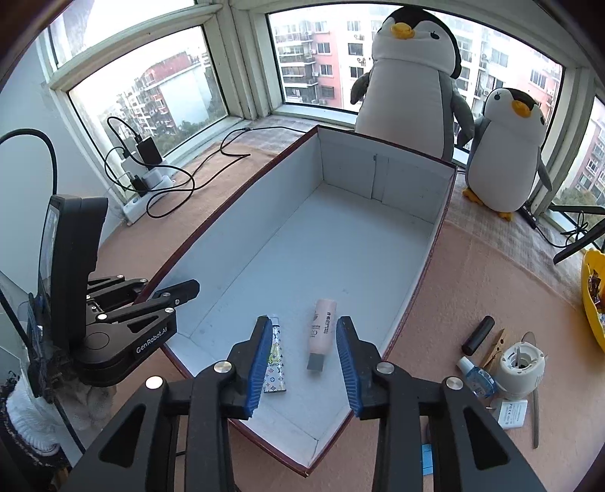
What's the z-distance of the patterned lighter @ column 275, row 363 from the camera? 213 mm
Which is more close to camera, the black cylinder @ column 478, row 335 or the spot at column 344, row 98? The black cylinder @ column 478, row 335
what depth is the pink plastic tube @ column 321, row 337 at 226 mm
From the camera, how far is the spot at column 275, row 416? 182 mm
Which is the far one, the spot at column 279, row 234 or the spot at column 414, row 354? The spot at column 279, row 234
Which is nearer in depth, the spot at column 190, row 144 or the spot at column 429, row 91? The spot at column 429, row 91
Give me the range from the camera to the spot at column 261, row 245. 296 mm
